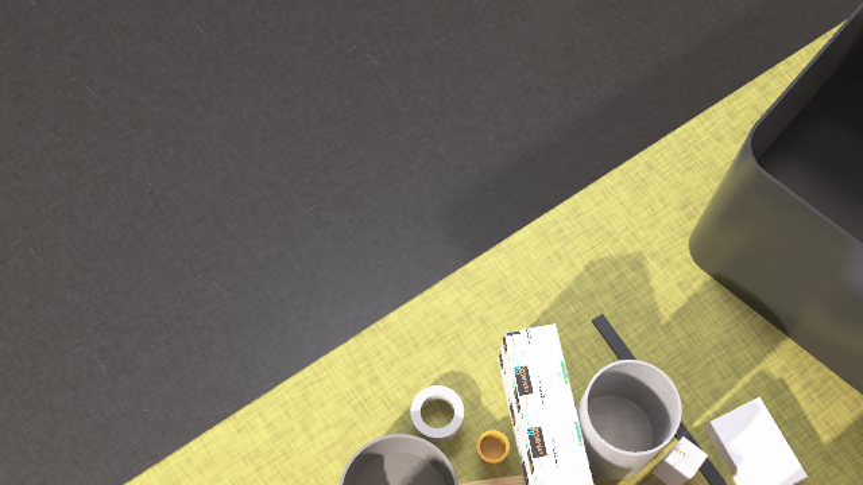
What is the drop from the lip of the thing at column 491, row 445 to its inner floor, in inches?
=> 0.6
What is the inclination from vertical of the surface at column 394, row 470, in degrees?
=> 90
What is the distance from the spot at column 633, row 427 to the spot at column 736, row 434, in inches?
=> 3.7
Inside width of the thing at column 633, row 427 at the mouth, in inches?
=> 3.1
